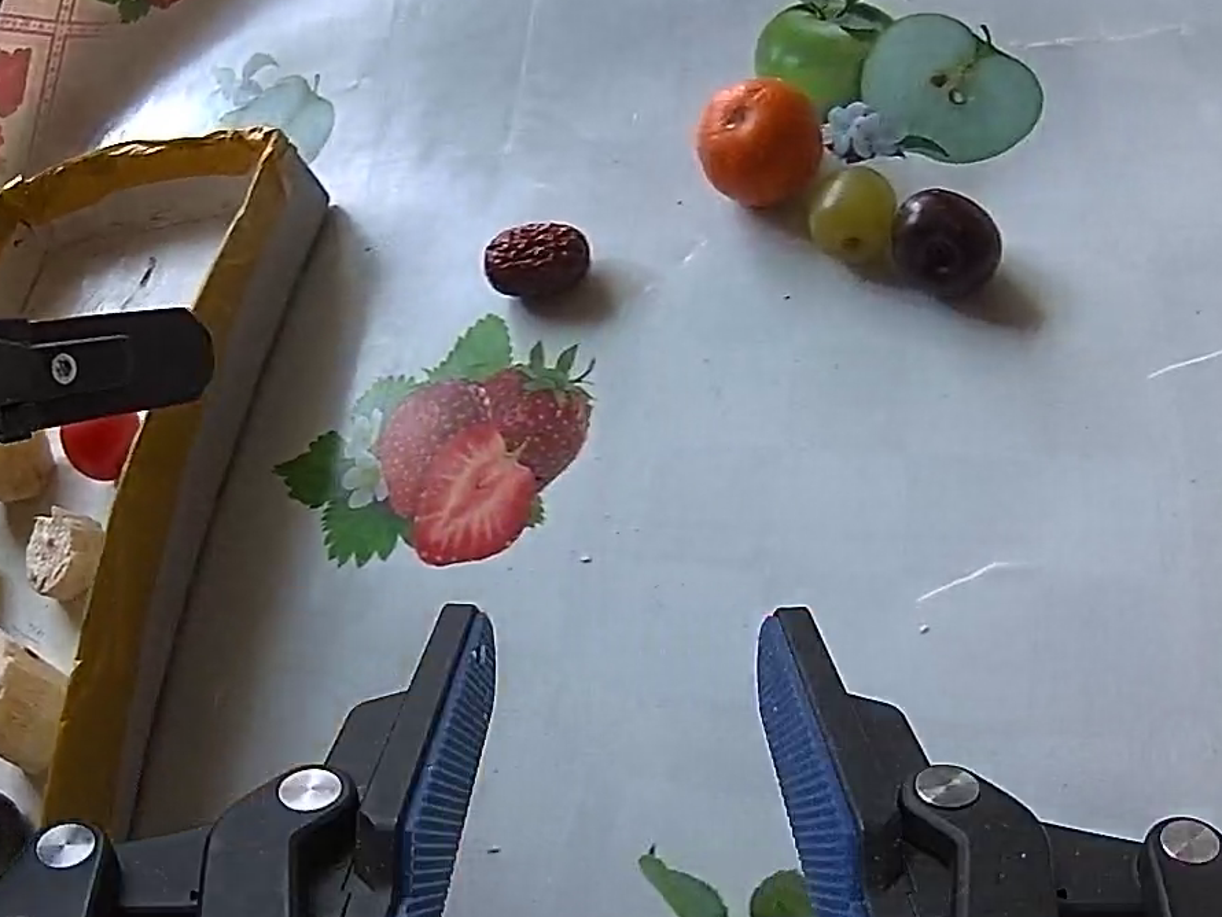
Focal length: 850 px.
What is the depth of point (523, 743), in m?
0.17
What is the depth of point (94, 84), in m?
0.37
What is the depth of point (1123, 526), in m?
0.16
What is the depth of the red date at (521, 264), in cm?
23.6
